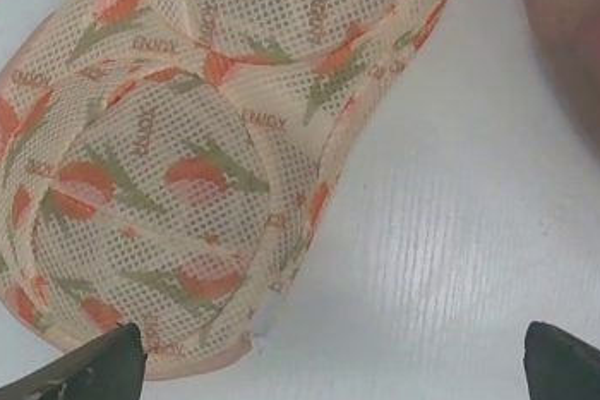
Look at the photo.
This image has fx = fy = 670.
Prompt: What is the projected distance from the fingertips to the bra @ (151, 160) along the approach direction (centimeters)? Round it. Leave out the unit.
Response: 15

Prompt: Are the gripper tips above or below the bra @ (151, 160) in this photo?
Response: below

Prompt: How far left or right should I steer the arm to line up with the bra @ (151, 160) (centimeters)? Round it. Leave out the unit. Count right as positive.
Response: -8

